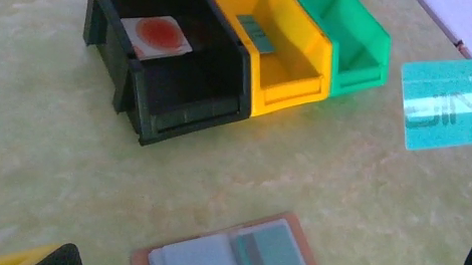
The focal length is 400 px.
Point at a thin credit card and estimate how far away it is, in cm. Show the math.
Location: (447, 95)
Opposite edges: (461, 60), (465, 144)
Size in pixels = √((465 - 461)² + (144 - 60)²) = 84 px
Actual size ≈ 5.4 cm
Distance from the camera = focal length × actual size / size in pixels = 400 × 5.4 / 84 = 25.7 cm
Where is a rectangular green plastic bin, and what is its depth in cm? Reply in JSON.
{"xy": [361, 40], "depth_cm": 56.7}
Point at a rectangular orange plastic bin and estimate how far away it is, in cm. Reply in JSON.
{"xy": [293, 60], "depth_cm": 50.4}
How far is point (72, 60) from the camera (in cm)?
39.6
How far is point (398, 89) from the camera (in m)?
0.621
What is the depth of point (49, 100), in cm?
36.0
